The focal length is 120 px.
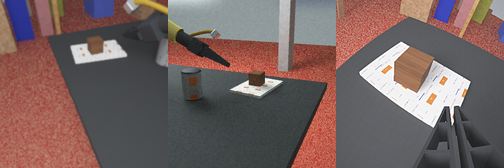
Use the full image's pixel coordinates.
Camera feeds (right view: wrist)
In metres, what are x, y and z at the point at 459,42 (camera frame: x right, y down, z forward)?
(0.137, -0.146, 0.397)

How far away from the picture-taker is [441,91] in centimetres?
25.0

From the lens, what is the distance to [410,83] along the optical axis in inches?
8.80

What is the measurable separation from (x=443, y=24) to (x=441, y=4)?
1.111 ft

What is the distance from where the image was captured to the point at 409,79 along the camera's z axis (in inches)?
8.58

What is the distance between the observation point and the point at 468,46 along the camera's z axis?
39.0cm

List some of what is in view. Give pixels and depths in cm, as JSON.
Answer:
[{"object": "block", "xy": [412, 68], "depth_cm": 19.9}, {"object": "book", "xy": [428, 95], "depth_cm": 23.9}]

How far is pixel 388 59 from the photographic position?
10.75 inches

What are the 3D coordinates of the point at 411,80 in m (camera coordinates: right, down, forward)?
(-0.015, -0.006, 0.216)

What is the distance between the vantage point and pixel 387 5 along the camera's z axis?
1.84m

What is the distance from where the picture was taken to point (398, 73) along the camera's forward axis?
0.719ft

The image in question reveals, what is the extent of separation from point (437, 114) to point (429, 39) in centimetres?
24.3

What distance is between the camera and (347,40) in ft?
3.79
